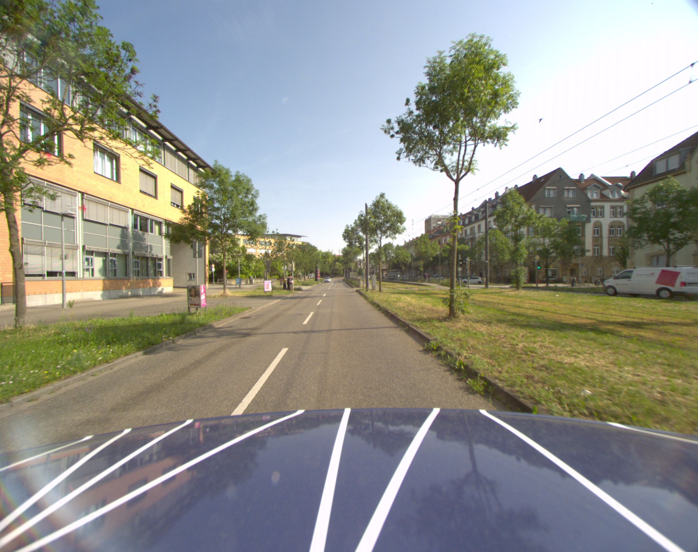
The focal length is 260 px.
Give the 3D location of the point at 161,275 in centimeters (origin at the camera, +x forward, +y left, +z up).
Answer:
(2268, 1626, 4)

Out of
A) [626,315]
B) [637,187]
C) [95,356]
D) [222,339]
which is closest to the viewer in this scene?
[95,356]

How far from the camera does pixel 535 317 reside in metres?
9.48

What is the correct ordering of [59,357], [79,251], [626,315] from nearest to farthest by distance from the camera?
[59,357], [626,315], [79,251]

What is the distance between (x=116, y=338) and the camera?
6.97m

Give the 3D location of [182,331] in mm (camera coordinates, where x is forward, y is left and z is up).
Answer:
(7807, 4974, -1661)

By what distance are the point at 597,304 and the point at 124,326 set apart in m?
19.8

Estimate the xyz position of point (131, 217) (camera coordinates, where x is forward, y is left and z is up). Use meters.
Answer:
(19.40, 16.05, 4.34)

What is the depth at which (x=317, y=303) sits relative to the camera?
53.3 ft

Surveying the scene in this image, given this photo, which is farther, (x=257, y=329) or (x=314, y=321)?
(x=314, y=321)

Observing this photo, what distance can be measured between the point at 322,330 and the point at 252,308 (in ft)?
26.0

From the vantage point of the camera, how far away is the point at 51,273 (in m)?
13.8

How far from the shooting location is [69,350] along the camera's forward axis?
19.6 feet

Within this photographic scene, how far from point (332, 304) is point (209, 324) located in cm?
720

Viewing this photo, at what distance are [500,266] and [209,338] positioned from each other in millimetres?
60821

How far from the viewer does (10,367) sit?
4.67 m

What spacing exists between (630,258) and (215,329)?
44.7 meters

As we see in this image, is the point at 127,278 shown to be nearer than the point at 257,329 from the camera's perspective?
No

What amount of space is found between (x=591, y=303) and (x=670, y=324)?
5.34 meters

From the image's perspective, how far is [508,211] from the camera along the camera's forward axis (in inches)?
864

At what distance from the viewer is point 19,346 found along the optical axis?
6276 mm

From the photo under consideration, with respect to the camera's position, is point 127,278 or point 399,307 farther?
point 127,278

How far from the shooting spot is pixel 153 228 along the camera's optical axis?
2181 cm
